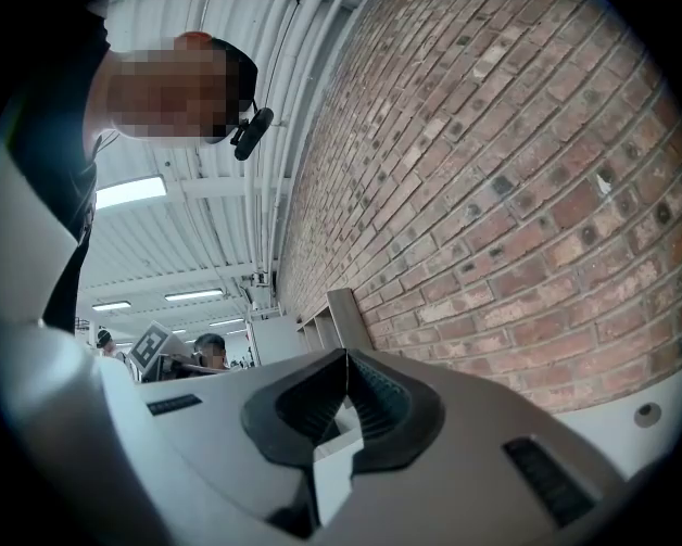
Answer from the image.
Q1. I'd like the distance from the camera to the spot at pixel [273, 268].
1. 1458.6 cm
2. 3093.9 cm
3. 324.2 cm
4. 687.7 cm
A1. 3.

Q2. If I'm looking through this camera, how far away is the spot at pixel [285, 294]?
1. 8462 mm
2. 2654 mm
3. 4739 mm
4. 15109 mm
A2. 2.

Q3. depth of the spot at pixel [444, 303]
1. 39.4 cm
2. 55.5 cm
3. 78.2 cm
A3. 1.

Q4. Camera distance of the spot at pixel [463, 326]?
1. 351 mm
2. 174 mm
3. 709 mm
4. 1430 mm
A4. 1.

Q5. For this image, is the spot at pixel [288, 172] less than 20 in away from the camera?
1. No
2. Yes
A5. 1.

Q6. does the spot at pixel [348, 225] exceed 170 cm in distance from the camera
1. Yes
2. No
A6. 2.

